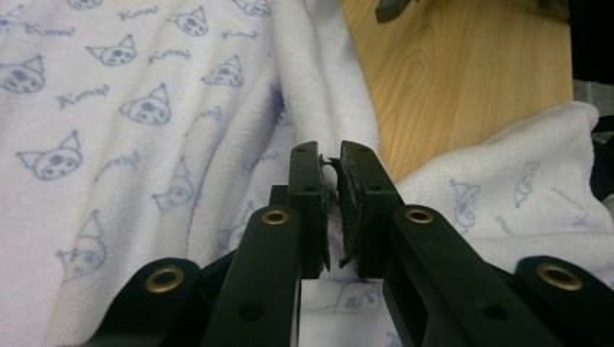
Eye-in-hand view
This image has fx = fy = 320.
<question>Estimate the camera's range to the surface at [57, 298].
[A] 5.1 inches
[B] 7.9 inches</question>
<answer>[A] 5.1 inches</answer>
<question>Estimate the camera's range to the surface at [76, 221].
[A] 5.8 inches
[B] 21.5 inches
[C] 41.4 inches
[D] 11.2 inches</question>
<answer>[A] 5.8 inches</answer>
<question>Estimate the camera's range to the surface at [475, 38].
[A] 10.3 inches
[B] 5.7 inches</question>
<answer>[A] 10.3 inches</answer>
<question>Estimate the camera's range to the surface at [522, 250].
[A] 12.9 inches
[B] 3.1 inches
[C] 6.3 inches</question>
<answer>[C] 6.3 inches</answer>
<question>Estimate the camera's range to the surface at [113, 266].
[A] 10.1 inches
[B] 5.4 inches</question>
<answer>[B] 5.4 inches</answer>
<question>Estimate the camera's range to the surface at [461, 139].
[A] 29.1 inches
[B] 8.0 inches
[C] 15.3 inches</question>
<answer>[B] 8.0 inches</answer>
